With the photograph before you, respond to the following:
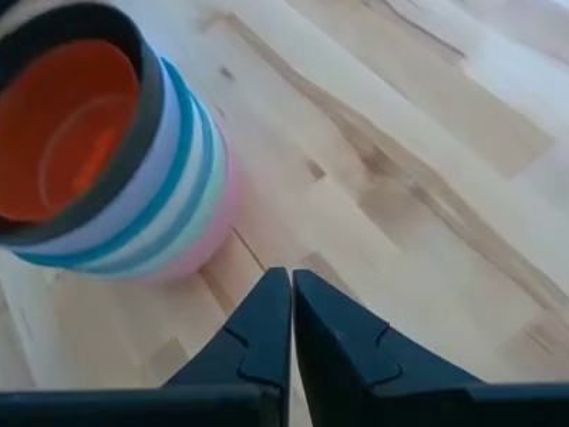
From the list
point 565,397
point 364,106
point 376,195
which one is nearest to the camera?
point 565,397

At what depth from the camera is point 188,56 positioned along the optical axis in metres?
0.472

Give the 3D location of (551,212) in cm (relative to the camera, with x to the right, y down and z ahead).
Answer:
(17.5, -0.1, 31.4)

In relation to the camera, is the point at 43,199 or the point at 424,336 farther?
the point at 424,336

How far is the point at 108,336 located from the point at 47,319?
0.073m

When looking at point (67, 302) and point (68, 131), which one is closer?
point (68, 131)

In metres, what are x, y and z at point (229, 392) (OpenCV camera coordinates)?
(-0.004, 0.014, 0.036)

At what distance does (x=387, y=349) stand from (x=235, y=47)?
0.431 meters

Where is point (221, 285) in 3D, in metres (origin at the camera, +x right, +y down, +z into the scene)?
(-0.051, 0.057, 0.369)

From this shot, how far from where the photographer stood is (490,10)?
381 millimetres

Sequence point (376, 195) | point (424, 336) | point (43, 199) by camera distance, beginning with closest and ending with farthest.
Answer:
point (43, 199), point (424, 336), point (376, 195)

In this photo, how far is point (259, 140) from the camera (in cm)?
40.7

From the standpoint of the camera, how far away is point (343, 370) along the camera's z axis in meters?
0.072

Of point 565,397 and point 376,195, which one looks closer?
point 565,397

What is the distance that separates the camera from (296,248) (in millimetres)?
360

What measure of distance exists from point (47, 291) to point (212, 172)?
240mm

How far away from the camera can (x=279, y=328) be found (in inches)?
2.98

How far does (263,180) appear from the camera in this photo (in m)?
0.391

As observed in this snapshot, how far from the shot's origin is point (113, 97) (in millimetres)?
297

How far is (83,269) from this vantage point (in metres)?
0.266

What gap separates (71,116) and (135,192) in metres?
0.108

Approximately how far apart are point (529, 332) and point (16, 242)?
30.1cm

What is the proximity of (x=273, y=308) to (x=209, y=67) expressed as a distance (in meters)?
0.414
